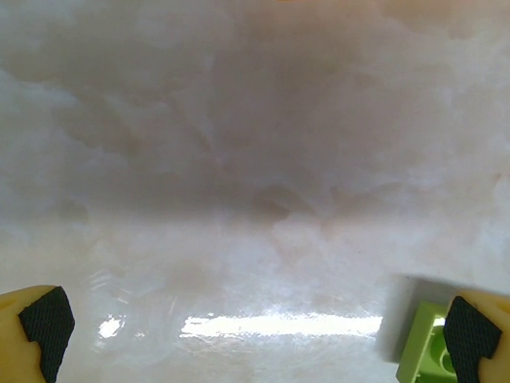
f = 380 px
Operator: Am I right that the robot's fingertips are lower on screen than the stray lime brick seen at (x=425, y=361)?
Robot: No.
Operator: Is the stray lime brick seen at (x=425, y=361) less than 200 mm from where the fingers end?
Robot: Yes.
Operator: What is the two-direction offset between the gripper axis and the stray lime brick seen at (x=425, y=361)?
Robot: 63 mm to the right, 54 mm down.
